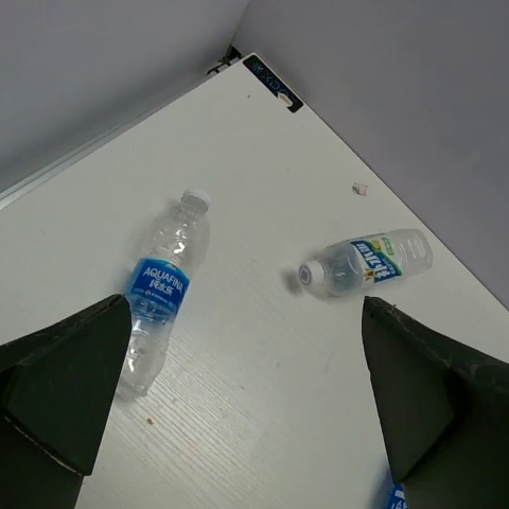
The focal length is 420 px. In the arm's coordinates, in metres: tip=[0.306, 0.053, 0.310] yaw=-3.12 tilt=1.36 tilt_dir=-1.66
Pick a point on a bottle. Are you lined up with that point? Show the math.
Bottle: pixel (176, 246)
Where the gripper would land if lowered vertically: (110, 399)
Error right in the image ~ 0.033 m
Error up in the image ~ 0.141 m
Image right, in the arm's axes = (cos(yaw), sin(yaw)) = (cos(-3.12), sin(-3.12)) = (-1.000, -0.022)
Image up, in the arm's axes = (-sin(yaw), cos(yaw)) = (0.022, -1.000)
Move = error right * image right + error up * image up = 0.033 * (-1.000, -0.022) + 0.141 * (0.022, -1.000) = (-0.030, -0.142) m
Goal = tip + move = (0.306, 0.053) + (-0.030, -0.142) = (0.276, -0.089) m
Length of the move = sqrt((-0.030)**2 + (-0.142)**2) = 0.145 m
Lined up (within 0.02 m)? 0.145 >= 0.02, so no
